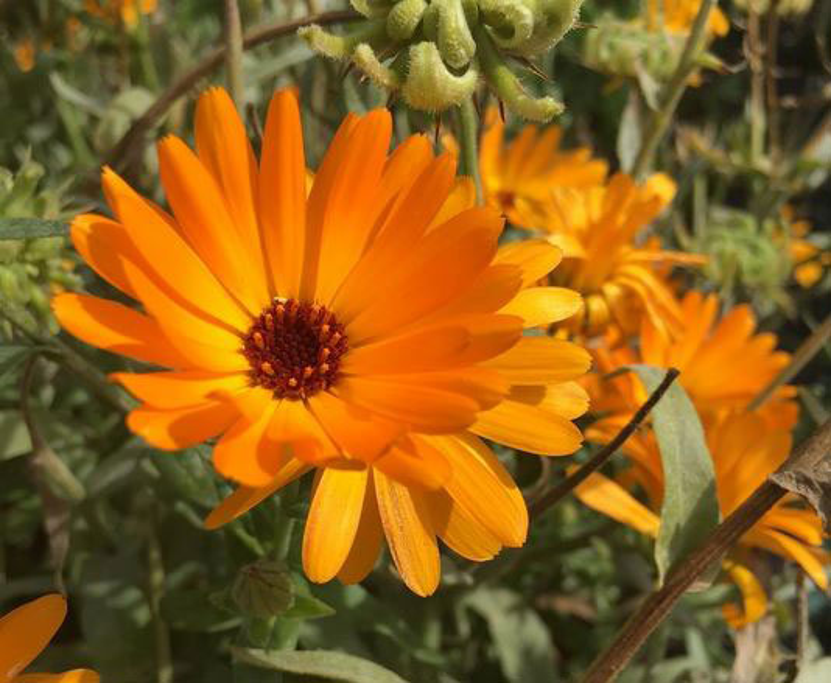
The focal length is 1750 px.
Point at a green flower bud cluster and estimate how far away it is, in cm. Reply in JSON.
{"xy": [635, 50], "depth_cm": 29.8}
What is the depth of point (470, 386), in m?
0.188
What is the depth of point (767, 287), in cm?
33.3
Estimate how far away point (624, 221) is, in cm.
27.5
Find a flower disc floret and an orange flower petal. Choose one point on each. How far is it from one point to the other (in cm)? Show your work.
Flower disc floret: pixel (294, 349), depth: about 22.2 cm
Orange flower petal: pixel (232, 175), depth: about 20.7 cm
Gap across the image: about 2.2 cm
Depth gap = 22.2 - 20.7 = 1.5 cm
Distance = sqrt(gap across the image^2 + depth gap^2) = sqrt(2.2^2 + 1.5^2) = 2.7 cm
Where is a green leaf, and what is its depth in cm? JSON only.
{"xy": [680, 475], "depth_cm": 22.9}
